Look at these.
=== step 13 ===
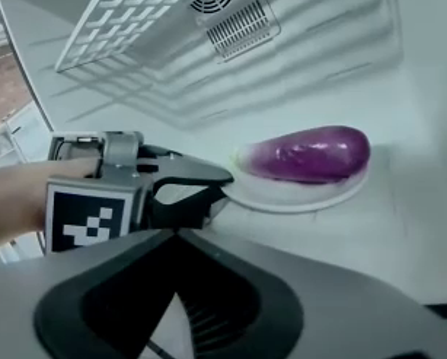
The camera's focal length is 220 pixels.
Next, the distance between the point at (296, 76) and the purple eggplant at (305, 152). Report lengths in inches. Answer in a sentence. Measured in 3D, the distance from the point at (296, 76) to the purple eggplant at (305, 152) is 4.9 inches.
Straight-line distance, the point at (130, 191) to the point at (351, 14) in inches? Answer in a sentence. The Euclidean distance from the point at (130, 191) to the point at (351, 14) measures 11.2 inches.
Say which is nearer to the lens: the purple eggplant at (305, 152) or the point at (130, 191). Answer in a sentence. In the depth comparison of the purple eggplant at (305, 152) and the point at (130, 191), the closer one is the point at (130, 191).
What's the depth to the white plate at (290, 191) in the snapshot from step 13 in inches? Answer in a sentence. Relative to the camera, the white plate at (290, 191) in the snapshot from step 13 sits at a depth of 9.1 inches.
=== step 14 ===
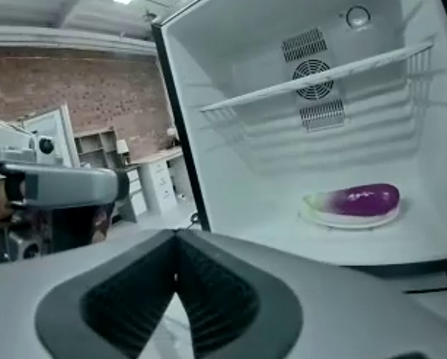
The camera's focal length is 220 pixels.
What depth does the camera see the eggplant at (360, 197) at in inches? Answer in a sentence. The image puts the eggplant at (360, 197) at a depth of 14.8 inches.
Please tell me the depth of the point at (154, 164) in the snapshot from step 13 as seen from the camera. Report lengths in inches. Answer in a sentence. The distance between the lens and the point at (154, 164) in the snapshot from step 13 is 8.2 inches.
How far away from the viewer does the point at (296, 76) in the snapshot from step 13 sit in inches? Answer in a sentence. From the lens, the point at (296, 76) in the snapshot from step 13 is about 10.5 inches away.
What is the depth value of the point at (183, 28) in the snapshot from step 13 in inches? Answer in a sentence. The point at (183, 28) in the snapshot from step 13 has a depth from the camera of 11.1 inches.
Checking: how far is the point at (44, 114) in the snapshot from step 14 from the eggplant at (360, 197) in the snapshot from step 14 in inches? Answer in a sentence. Measured in 3D, the distance from the point at (44, 114) in the snapshot from step 14 to the eggplant at (360, 197) in the snapshot from step 14 is 83.5 inches.
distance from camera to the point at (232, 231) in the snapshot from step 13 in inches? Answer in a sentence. The camera sees the point at (232, 231) in the snapshot from step 13 at a depth of 9.2 inches.
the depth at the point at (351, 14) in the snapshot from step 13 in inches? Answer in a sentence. The distance from the camera to the point at (351, 14) in the snapshot from step 13 is 7.5 inches.
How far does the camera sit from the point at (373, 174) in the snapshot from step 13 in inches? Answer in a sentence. Seen from the camera, the point at (373, 174) in the snapshot from step 13 lies at a depth of 8.1 inches.
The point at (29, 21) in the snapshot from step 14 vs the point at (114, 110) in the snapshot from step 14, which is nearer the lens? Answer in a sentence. Between the point at (29, 21) in the snapshot from step 14 and the point at (114, 110) in the snapshot from step 14, the one closer to the camera is the point at (29, 21) in the snapshot from step 14.
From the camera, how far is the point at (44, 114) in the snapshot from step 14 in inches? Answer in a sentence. The image puts the point at (44, 114) in the snapshot from step 14 at a depth of 56.6 inches.
